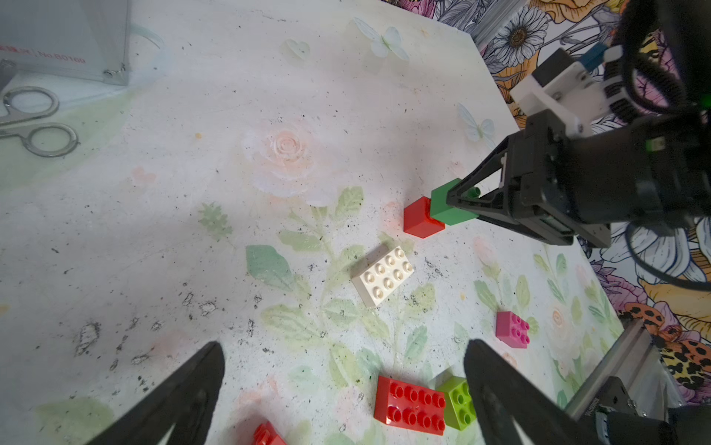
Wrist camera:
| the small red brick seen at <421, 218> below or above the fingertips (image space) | above |
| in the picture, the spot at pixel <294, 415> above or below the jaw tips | below |
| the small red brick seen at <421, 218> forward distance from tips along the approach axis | 196 millimeters |
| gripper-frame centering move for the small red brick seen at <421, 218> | right by 86 millimeters and down by 46 millimeters |
